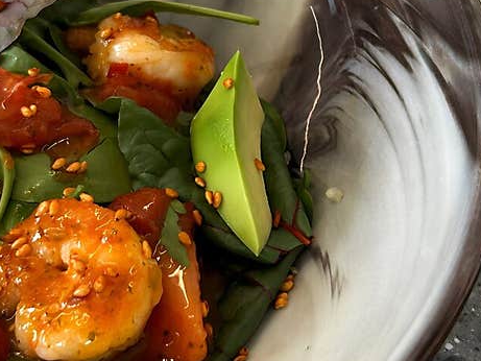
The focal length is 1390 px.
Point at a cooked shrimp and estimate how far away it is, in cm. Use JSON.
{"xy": [74, 283], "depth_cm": 28.4}
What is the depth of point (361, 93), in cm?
32.4
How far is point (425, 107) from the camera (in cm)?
30.2
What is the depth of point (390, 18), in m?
0.319
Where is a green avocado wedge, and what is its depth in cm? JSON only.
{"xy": [234, 153], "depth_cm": 31.5}
